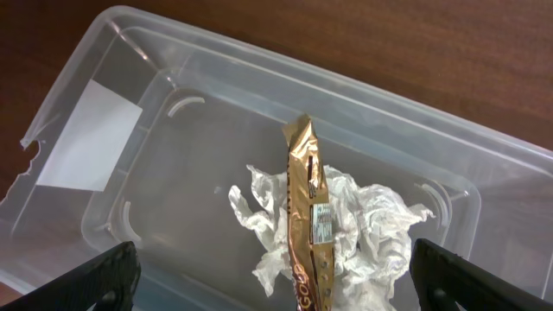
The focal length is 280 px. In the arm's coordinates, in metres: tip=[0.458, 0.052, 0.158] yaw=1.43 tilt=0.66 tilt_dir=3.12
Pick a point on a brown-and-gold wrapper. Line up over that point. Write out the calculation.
Brown-and-gold wrapper: pixel (309, 212)
Going straight down, the gripper lands at: (289, 233)
Error right in the picture ≈ 0.015 m
Error up in the picture ≈ 0.014 m
Picture right, in the arm's axes = (cos(yaw), sin(yaw)) = (cos(1.43), sin(1.43)) = (0.140, 0.990)
Picture up, in the arm's axes = (-sin(yaw), cos(yaw)) = (-0.990, 0.140)
Move = error right × picture right + error up × picture up = 0.015 × (0.140, 0.990) + 0.014 × (-0.990, 0.140) = (-0.012, 0.017) m
Target = tip + move = (0.458, 0.052) + (-0.012, 0.017) = (0.446, 0.069) m
Length of the move = √((-0.012)² + 0.017²) = 0.021 m
Lined up before the move (within 0.02 m)? 0.021 ≥ 0.02, so no
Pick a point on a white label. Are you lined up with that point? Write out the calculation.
White label: pixel (321, 228)
Going straight down, the gripper lands at: (289, 233)
Error right in the picture ≈ 0.025 m
Error up in the picture ≈ 0.003 m
Picture right, in the arm's axes = (cos(yaw), sin(yaw)) = (cos(1.43), sin(1.43)) = (0.140, 0.990)
Picture up, in the arm's axes = (-sin(yaw), cos(yaw)) = (-0.990, 0.140)
Move = error right × picture right + error up × picture up = 0.025 × (0.140, 0.990) + 0.003 × (-0.990, 0.140) = (0.001, 0.025) m
Target = tip + move = (0.458, 0.052) + (0.001, 0.025) = (0.459, 0.077) m
Length of the move = √(0.001² + 0.025²) = 0.025 m
Lined up (within 0.02 m)? 0.025 ≥ 0.02, so no
